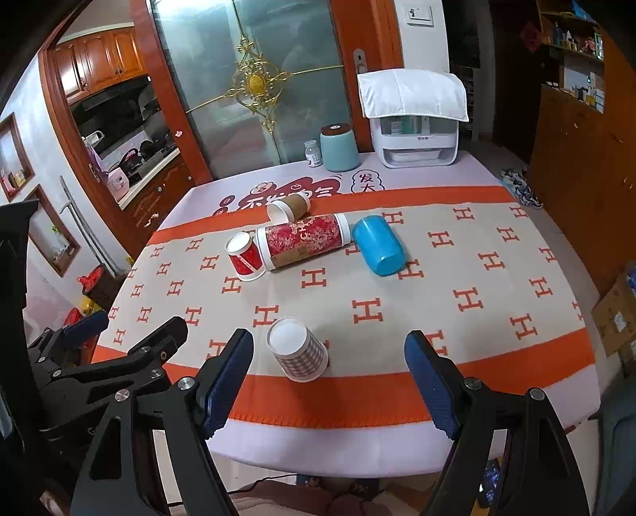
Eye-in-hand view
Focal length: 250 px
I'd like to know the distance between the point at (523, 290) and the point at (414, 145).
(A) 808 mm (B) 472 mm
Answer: (B) 472 mm
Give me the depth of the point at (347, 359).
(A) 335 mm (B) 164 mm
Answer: (A) 335 mm
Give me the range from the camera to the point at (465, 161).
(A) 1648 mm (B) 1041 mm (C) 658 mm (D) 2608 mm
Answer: (C) 658 mm
